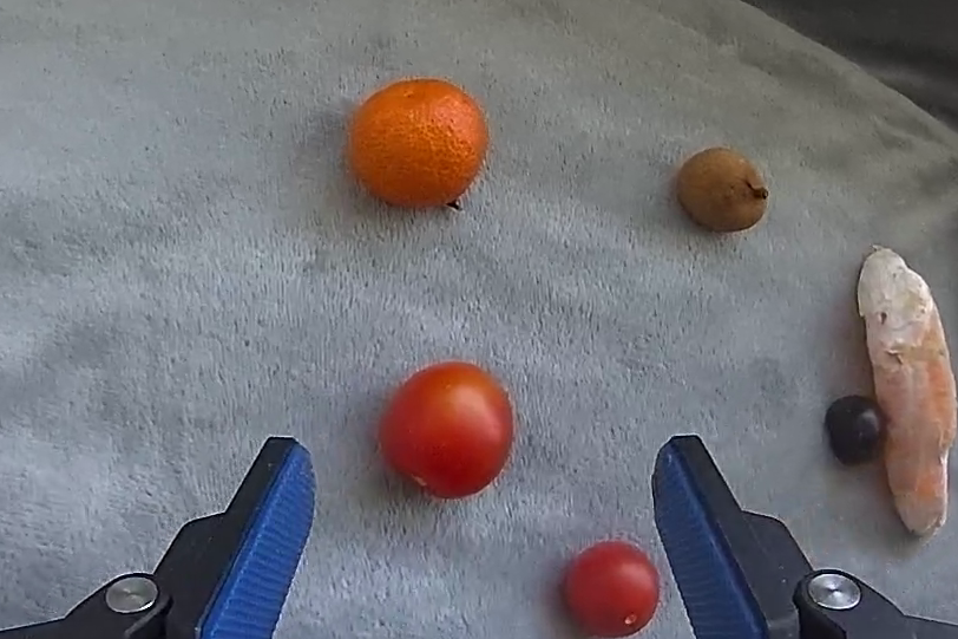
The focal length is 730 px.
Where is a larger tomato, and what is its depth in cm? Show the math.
Position in the image: (446, 426)
Edges: (394, 391), (506, 466)
Size in the image = √((506 - 394)² + (466 - 391)²) = 135 px
True size ≈ 3.2 cm
Depth = focal length × true size / size in the image = 730 × 3.2 / 135 = 17.3 cm
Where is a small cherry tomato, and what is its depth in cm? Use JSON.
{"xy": [611, 589], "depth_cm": 16.5}
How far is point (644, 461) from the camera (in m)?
0.199
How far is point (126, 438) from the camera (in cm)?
15.6
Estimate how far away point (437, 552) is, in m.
0.170
